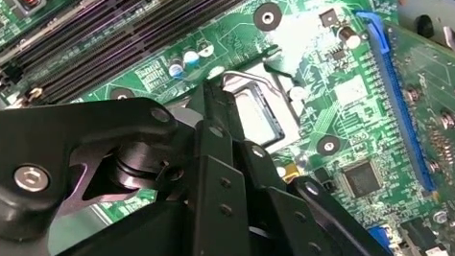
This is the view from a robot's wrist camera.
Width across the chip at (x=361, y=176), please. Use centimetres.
1.5 cm
